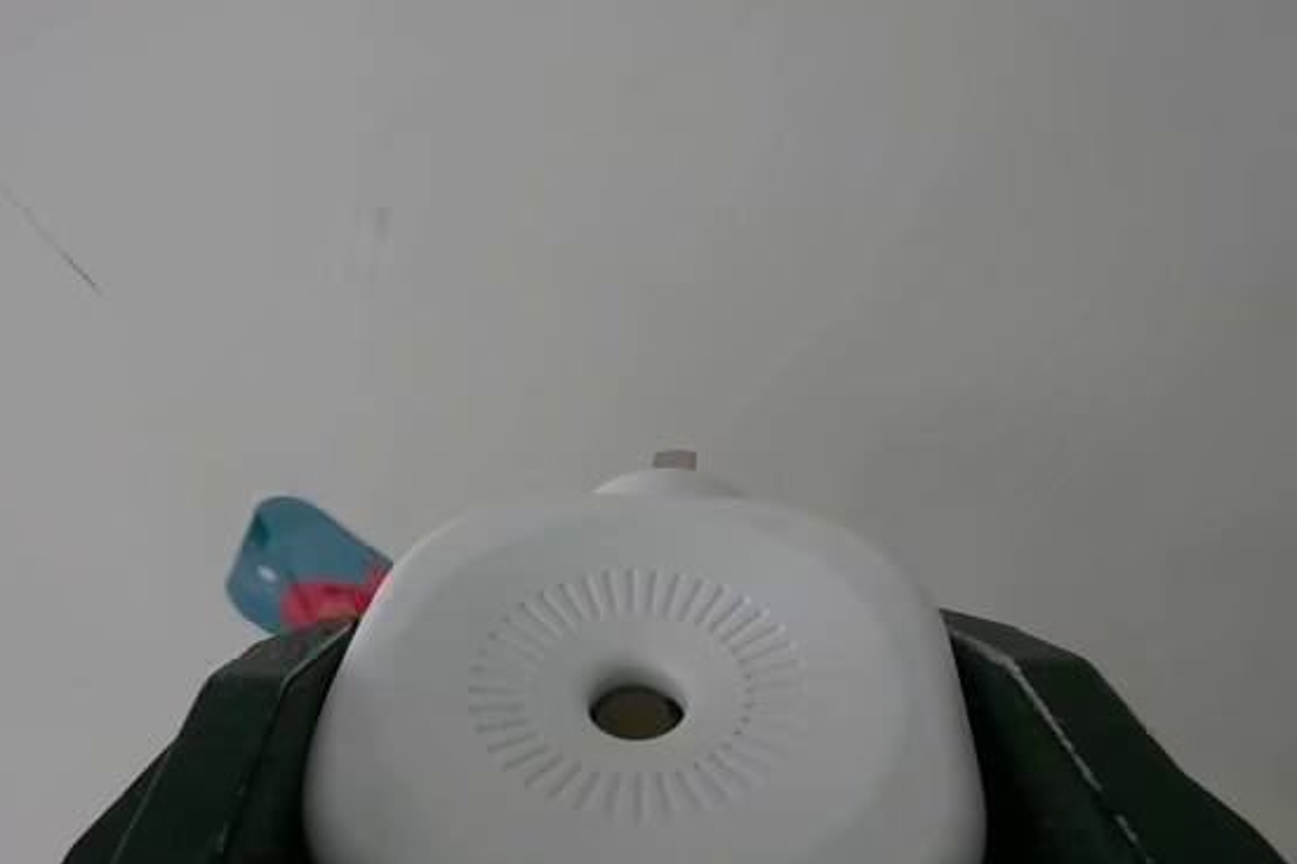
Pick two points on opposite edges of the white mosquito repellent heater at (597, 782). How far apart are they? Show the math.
True span ≈ 5.4 cm
Edges: (307, 782), (978, 782)
Apparent span = 978 − 307 = 671 px
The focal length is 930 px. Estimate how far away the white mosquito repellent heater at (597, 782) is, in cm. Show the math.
Distance = focal length × true span / apparent span = 930 × 5.4 / 671 = 7.5 cm
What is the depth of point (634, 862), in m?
0.067
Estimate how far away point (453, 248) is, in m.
0.240
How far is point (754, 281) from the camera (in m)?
0.211
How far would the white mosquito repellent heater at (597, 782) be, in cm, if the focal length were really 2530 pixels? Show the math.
Distance = focal length × true span / apparent span = 2530 × 5.4 / 671 = 20.4 cm
